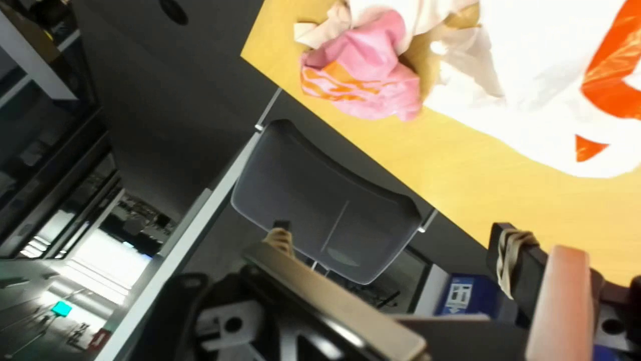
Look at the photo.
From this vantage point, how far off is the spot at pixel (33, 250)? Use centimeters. 561.1 cm
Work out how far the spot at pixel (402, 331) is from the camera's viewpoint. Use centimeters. 7.8 cm
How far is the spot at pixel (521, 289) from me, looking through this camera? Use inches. 5.4 in
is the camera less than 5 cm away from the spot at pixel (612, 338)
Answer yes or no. No
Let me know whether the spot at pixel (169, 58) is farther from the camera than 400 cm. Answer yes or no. No
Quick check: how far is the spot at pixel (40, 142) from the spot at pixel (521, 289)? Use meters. 5.275 m
